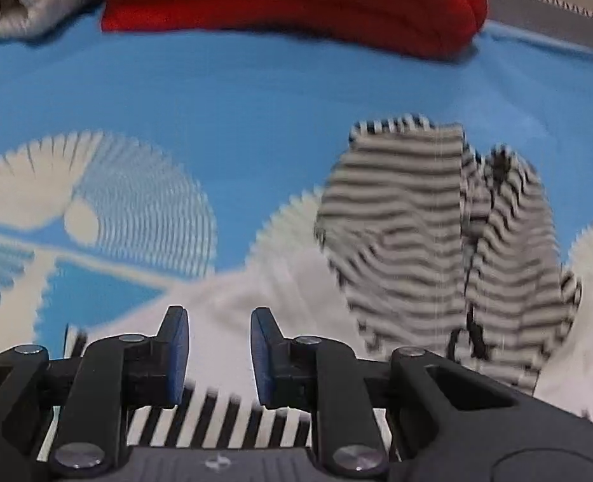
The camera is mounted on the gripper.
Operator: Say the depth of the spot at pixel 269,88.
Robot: 54.7 cm
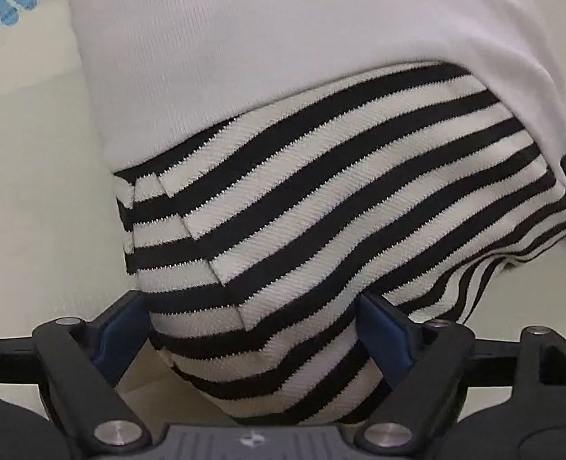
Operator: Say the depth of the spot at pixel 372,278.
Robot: 14.5 cm
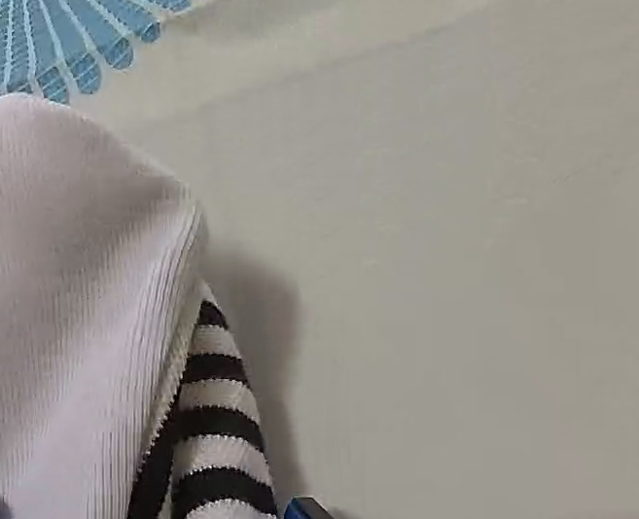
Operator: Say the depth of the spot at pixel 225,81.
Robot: 24.0 cm
